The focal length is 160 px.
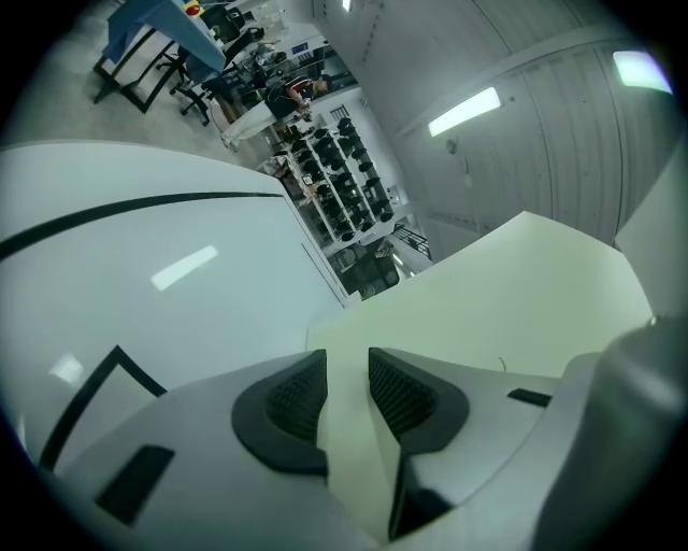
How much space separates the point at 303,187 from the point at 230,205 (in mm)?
2173

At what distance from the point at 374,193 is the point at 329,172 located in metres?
0.91

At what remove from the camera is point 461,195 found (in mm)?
2278

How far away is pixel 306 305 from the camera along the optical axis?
0.23 metres

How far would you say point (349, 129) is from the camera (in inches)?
87.10

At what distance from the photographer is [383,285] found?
1.60m

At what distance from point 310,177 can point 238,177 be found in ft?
8.48

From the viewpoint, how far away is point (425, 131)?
2.15 m

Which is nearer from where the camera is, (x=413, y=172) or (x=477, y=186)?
(x=477, y=186)

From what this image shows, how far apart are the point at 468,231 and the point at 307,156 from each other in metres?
2.98

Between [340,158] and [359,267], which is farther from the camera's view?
[340,158]

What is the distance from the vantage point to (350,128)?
86.67 inches

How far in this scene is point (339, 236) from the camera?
3.19 meters

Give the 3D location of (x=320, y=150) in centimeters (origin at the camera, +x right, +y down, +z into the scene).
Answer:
(-42.5, -204.5, 236.0)

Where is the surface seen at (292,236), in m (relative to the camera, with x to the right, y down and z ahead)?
(-0.103, -0.068, 0.303)

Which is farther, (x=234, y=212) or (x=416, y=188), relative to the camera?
(x=416, y=188)

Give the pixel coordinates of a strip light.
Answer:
(464,111)

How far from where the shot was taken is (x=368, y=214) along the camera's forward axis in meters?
2.88
